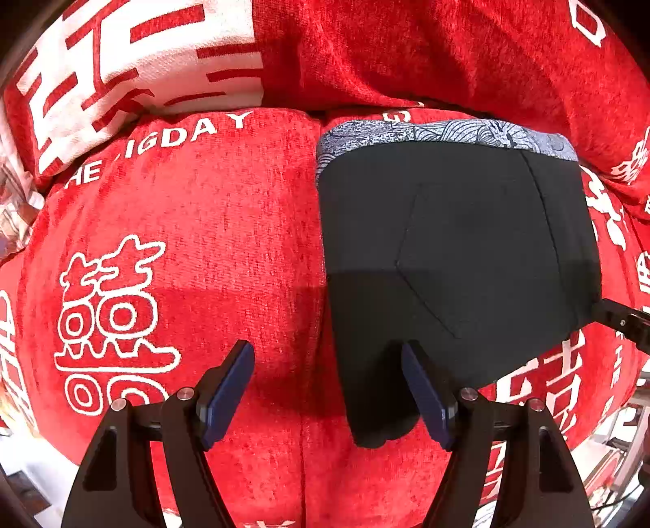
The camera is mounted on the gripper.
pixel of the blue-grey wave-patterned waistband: column 443, row 134
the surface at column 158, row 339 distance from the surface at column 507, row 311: 24.4 centimetres
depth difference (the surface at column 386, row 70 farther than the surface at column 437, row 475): 3.6 centimetres
